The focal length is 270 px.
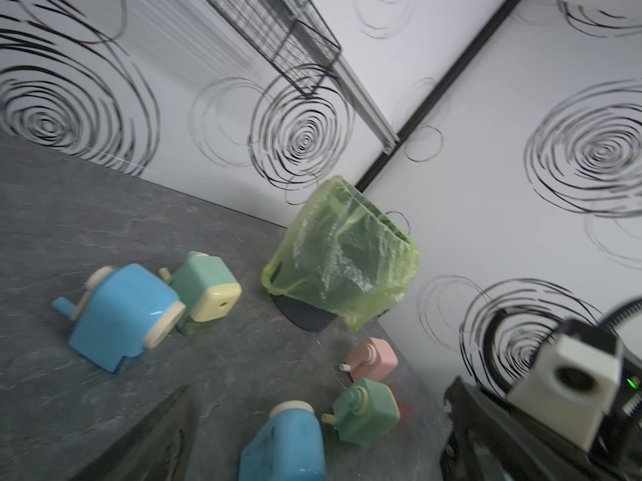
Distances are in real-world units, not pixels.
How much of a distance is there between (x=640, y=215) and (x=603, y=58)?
1.246 ft

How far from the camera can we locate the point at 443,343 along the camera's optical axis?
75.3cm

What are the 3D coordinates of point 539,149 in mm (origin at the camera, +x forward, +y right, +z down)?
(705, 575, -223)

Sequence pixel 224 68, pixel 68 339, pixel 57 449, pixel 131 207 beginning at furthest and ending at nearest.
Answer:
pixel 224 68 > pixel 131 207 > pixel 68 339 > pixel 57 449

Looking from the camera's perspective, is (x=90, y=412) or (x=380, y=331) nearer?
(x=90, y=412)

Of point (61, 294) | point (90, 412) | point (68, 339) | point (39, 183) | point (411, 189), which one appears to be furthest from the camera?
point (411, 189)

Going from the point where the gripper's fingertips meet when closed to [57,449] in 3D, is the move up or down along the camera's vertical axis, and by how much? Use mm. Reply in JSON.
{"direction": "down", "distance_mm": 97}

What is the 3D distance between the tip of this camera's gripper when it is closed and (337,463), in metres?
0.348

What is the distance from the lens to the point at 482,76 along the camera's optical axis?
2.696 ft

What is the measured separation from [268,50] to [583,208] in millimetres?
784

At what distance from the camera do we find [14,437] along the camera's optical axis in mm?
193

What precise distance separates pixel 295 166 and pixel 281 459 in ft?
2.186

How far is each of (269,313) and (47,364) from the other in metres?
0.296

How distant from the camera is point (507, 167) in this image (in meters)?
0.739

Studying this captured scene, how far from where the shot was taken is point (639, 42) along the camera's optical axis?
631 millimetres

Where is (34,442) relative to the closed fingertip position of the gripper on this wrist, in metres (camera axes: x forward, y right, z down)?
(0.103, -0.212, 0.088)

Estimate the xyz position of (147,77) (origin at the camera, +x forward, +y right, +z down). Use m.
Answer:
(0.466, -0.299, -0.263)

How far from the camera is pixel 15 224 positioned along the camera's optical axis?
0.985 ft

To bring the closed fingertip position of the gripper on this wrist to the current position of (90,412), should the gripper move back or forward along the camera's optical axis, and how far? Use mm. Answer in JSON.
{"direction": "forward", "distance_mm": 135}

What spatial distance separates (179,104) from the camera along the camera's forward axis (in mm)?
521

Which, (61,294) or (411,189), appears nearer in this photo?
(61,294)

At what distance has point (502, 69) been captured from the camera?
0.792m

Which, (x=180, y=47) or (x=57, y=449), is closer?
(x=57, y=449)

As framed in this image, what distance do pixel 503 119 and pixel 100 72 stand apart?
93.7cm

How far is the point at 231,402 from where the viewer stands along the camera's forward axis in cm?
32.0

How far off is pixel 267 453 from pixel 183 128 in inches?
21.71

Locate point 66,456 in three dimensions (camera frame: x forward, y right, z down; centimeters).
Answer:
(20.2, -19.3, 15.4)
